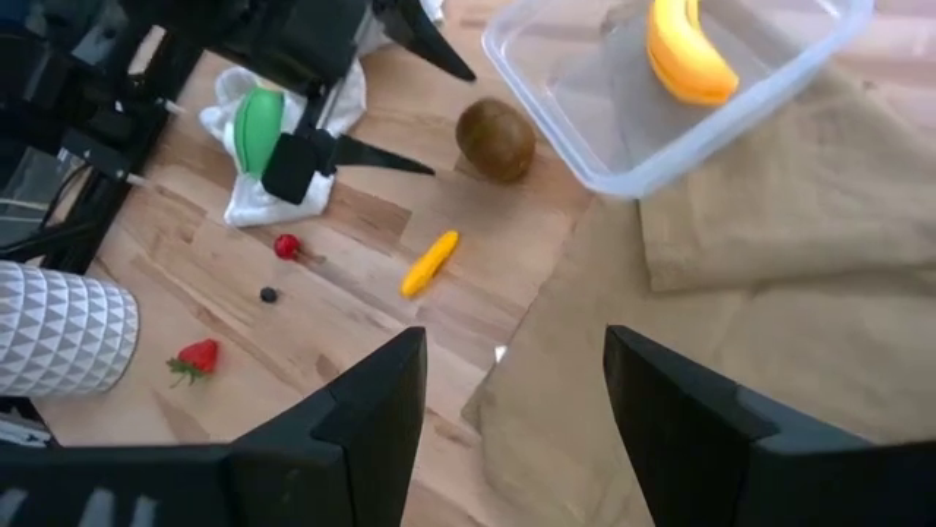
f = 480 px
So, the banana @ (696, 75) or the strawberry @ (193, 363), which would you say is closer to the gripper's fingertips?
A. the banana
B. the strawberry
A.

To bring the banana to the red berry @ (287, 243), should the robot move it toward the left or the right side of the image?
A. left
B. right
A.

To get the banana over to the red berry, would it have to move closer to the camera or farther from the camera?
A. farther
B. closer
A.

